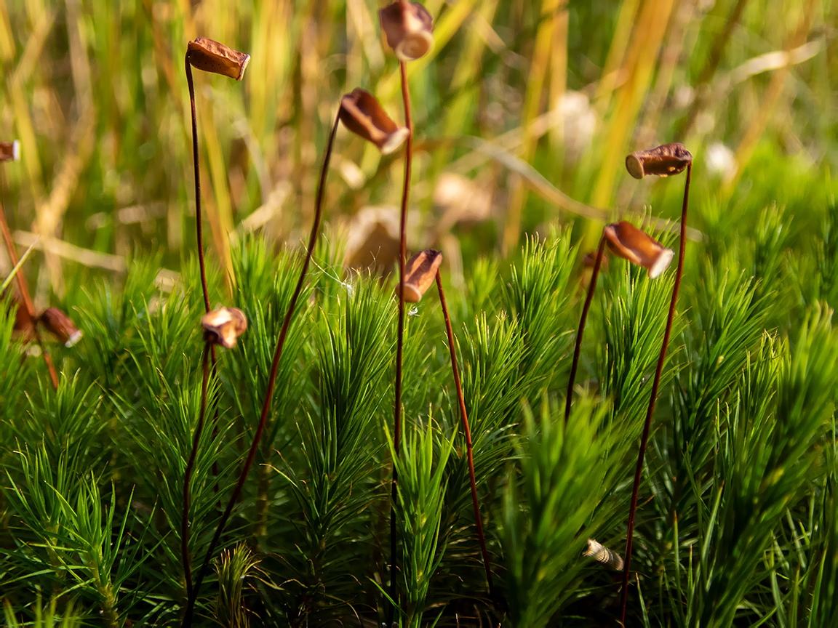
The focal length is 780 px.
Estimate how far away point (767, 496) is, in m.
0.048
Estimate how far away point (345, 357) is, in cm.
5.8
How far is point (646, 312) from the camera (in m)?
0.060
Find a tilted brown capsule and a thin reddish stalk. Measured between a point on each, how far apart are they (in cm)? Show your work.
Tilted brown capsule: pixel (370, 121), depth ≈ 4.7 cm
Thin reddish stalk: pixel (198, 211), depth ≈ 5.6 cm
Gap in the image plane ≈ 1.4 cm
Depth gap = 5.6 - 4.7 = 0.9 cm
Total distance = √(gap in the image plane² + depth gap²) = √(1.4² + 0.9²) = 1.7 cm
